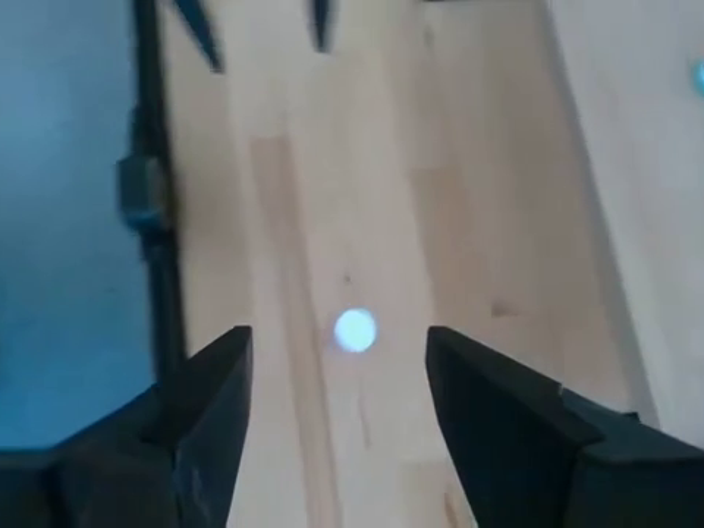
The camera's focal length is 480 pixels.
Give your best guess for how wide the pale cap is. (in m) Just the number.
0.028
What depth would a depth sensor at the camera report for the pale cap (m)? Just the number.
0.308
